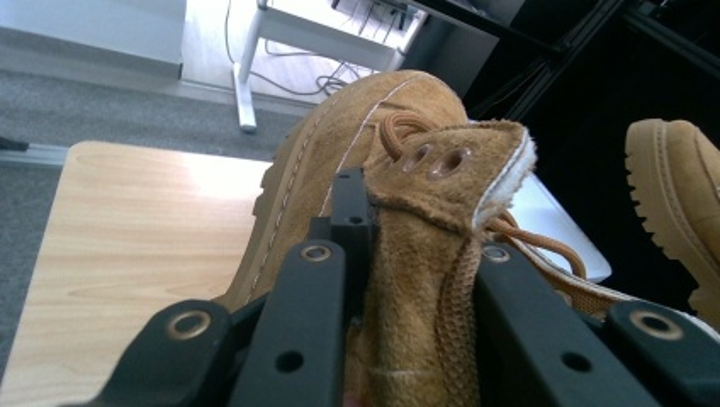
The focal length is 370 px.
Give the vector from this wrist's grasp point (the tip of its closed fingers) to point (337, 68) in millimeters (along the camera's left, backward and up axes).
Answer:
(149, -2228, 855)

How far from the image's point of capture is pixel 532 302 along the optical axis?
0.062 meters

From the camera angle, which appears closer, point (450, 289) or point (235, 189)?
point (450, 289)

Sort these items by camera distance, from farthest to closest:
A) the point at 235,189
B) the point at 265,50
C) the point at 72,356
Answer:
1. the point at 265,50
2. the point at 235,189
3. the point at 72,356

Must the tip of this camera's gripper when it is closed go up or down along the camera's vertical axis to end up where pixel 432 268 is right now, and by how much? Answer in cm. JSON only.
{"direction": "down", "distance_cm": 1.8}

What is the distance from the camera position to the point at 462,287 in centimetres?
7.3

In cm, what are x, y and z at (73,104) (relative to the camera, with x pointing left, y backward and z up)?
(99.0, -126.4, 34.5)

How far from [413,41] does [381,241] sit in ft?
6.604

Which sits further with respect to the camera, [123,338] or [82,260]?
[82,260]

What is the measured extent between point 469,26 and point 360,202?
1320mm

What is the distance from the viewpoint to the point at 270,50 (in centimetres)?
210.6

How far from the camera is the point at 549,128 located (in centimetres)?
156.8

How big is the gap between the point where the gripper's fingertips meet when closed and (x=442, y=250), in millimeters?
36

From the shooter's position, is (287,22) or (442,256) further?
(287,22)

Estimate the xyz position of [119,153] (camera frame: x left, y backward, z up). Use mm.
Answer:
(287, -437, 60)

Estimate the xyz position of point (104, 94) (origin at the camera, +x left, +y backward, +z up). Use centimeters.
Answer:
(94.5, -135.2, 40.7)

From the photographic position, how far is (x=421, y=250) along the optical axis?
0.079 metres

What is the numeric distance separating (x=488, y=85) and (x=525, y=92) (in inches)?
8.55

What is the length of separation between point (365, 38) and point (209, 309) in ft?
6.406

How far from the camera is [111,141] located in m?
1.231

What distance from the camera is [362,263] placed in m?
0.085

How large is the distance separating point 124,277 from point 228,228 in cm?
11.8

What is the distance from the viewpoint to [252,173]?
1.670 feet

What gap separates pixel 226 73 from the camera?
5.794 ft

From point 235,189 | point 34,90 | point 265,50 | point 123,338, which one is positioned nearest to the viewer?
point 123,338

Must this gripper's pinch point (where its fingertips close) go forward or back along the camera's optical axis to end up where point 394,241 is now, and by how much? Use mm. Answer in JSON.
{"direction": "back", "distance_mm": 24}

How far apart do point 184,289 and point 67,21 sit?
1483 millimetres
